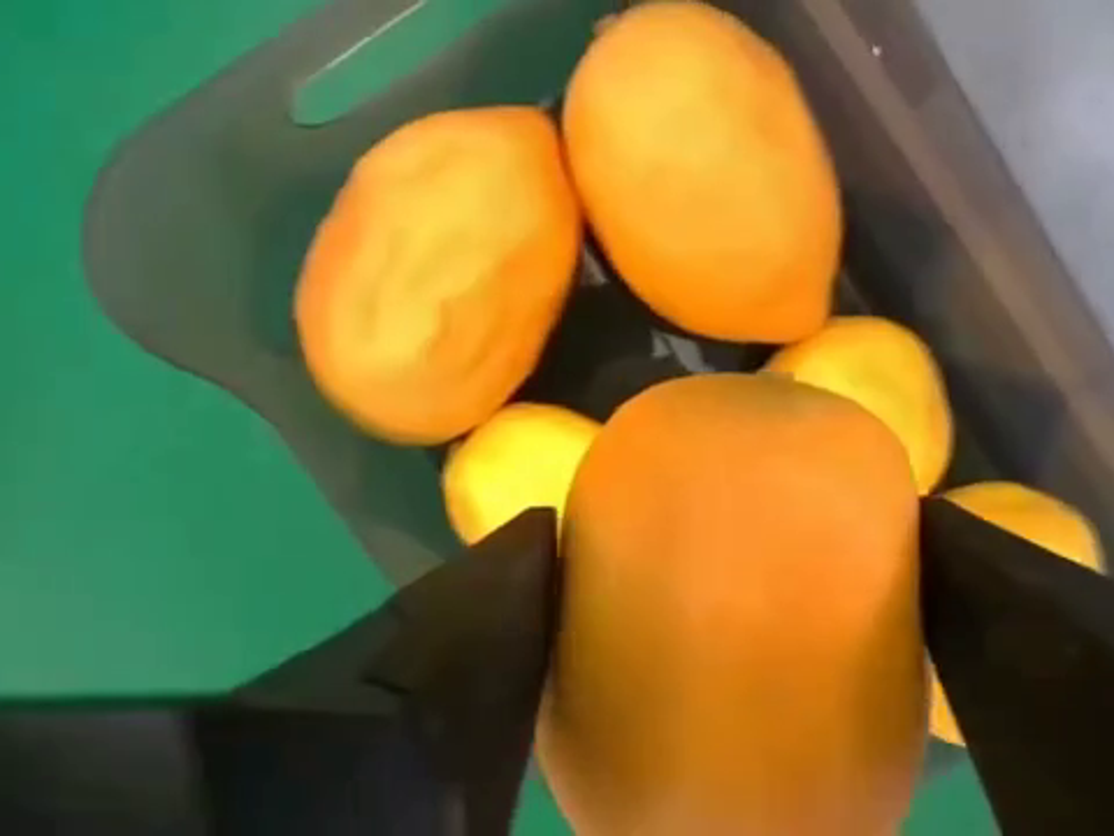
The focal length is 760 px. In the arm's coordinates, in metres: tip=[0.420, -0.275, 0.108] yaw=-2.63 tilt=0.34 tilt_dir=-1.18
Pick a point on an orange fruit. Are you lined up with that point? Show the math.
Orange fruit: at (736, 595)
Going straight down, the gripper lands at: (717, 542)
Offset right in the picture ≈ -0.001 m
Offset up in the picture ≈ 0.000 m
Picture right, in the arm's axes = (cos(yaw), sin(yaw)) = (cos(-2.63), sin(-2.63)) = (-0.872, -0.490)
Picture up, in the arm's axes = (-sin(yaw), cos(yaw)) = (0.490, -0.872)
Move = offset right × picture right + offset up × picture up = -0.001 × (-0.872, -0.490) + 0.000 × (0.490, -0.872) = (0.001, 0.000) m
New position = tip + move = (0.420, -0.275) + (0.001, 0.000) = (0.421, -0.275) m
Length of the move = √(0.001² + 0.000²) = 0.001 m
Lined up (within 0.02 m)? 0.001 < 0.02, so yes
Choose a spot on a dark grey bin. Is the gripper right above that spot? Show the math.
Dark grey bin: at (210, 212)
Going straight down, the gripper lands at: (717, 542)
Offset right in the picture ≈ -0.128 m
Offset up in the picture ≈ 0.073 m
Picture right, in the arm's axes = (cos(yaw), sin(yaw)) = (cos(-2.63), sin(-2.63)) = (-0.872, -0.490)
Picture up, in the arm's axes = (-sin(yaw), cos(yaw)) = (0.490, -0.872)
Move = offset right × picture right + offset up × picture up = -0.128 × (-0.872, -0.490) + 0.073 × (0.490, -0.872) = (0.147, -0.001) m
New position = tip + move = (0.420, -0.275) + (0.147, -0.001) = (0.567, -0.276) m
Length of the move = √(0.147² + (-0.001)²) = 0.147 m
Lined up (within 0.02 m)? 0.147 ≥ 0.02, so no
